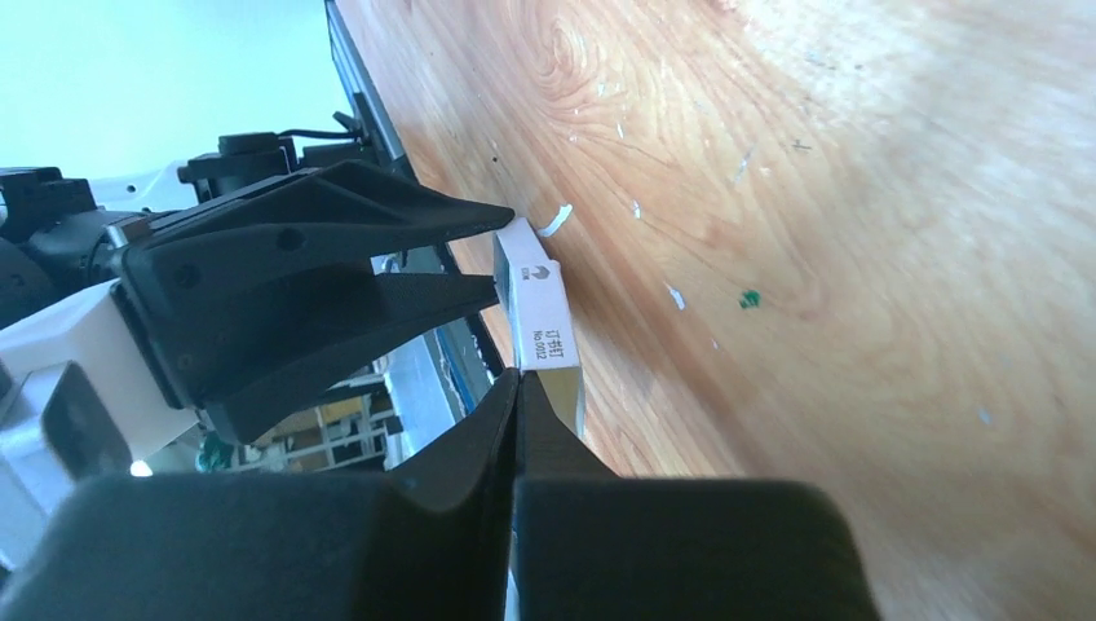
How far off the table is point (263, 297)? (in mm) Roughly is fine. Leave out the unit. 99
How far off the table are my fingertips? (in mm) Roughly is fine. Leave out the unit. 36
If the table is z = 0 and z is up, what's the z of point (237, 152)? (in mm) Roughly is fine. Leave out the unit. 117
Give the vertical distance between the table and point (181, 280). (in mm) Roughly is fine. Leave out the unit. 119
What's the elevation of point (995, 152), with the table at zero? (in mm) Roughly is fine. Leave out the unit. 0
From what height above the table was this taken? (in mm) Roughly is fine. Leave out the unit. 81
